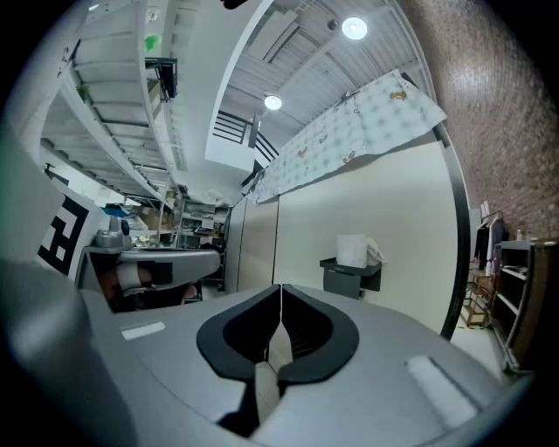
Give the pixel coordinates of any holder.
(351, 278)
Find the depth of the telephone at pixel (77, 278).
The camera can't see the telephone from here.
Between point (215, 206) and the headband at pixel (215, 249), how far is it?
The camera can't see the headband from here.
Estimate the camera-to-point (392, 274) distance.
About 30.8 centimeters
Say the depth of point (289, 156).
About 89.1 centimeters
